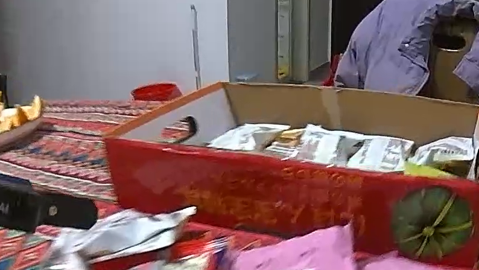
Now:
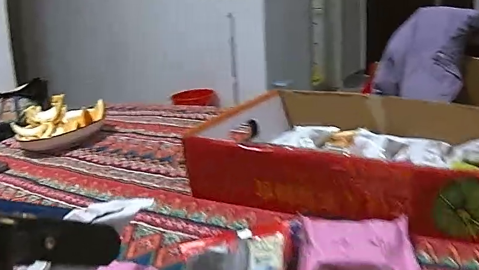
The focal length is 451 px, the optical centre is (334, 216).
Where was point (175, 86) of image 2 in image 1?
[137, 81]
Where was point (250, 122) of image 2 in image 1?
[188, 119]
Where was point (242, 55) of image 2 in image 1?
[204, 49]
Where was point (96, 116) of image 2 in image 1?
[32, 114]
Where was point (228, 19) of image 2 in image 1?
[191, 11]
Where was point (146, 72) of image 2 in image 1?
[108, 67]
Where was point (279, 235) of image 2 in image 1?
[201, 258]
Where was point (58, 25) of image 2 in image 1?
[21, 19]
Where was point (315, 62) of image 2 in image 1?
[281, 55]
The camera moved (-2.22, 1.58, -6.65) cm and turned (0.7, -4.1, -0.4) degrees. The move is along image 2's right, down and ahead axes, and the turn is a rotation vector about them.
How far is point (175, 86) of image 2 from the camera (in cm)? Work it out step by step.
Same point in image 1: (137, 81)
Lens distortion: too large to triangulate
Depth ≈ 311.6 cm
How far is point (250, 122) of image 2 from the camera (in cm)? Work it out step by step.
Same point in image 1: (188, 119)
Lens distortion: too large to triangulate
Depth ≈ 55.4 cm
